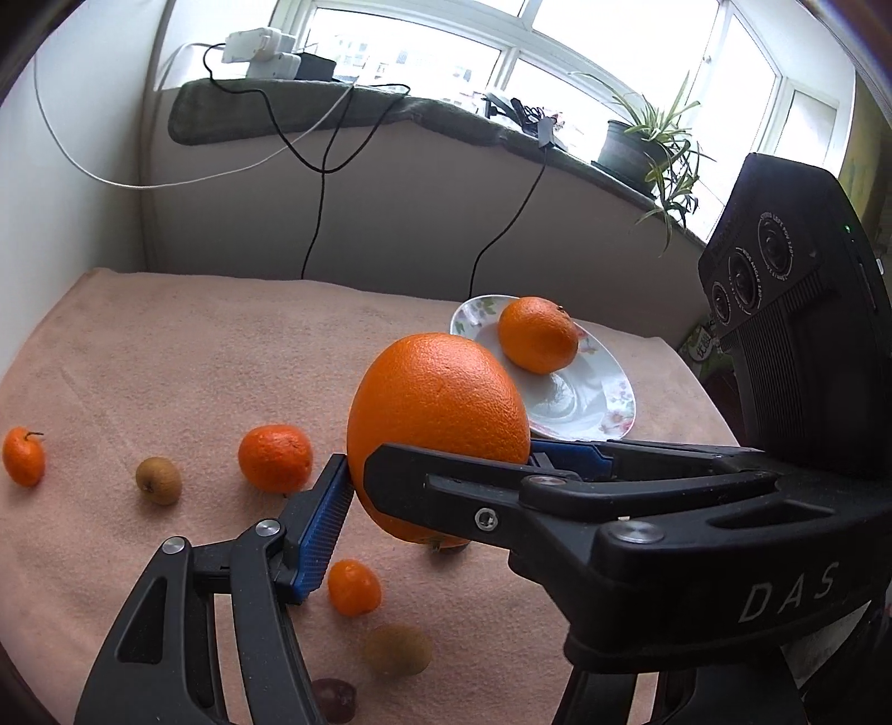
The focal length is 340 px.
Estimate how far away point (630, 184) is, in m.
0.47
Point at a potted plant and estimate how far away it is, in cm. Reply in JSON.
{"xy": [651, 139], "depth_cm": 37.3}
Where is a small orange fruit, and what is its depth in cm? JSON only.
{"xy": [537, 333], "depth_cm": 26.6}
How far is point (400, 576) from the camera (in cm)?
15.1
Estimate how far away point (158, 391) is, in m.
0.17
